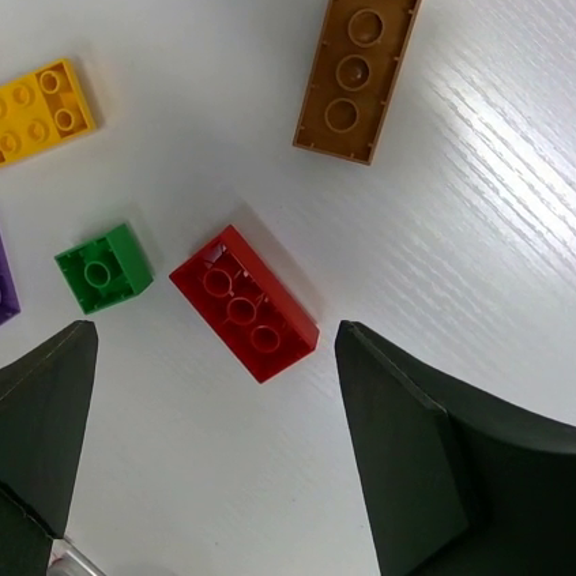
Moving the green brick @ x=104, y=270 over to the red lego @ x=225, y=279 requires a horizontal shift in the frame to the right.
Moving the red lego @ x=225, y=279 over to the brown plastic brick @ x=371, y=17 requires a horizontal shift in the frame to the right.
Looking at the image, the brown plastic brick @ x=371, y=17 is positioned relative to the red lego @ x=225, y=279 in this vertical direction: up.
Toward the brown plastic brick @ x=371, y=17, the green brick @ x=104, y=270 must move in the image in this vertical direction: up.
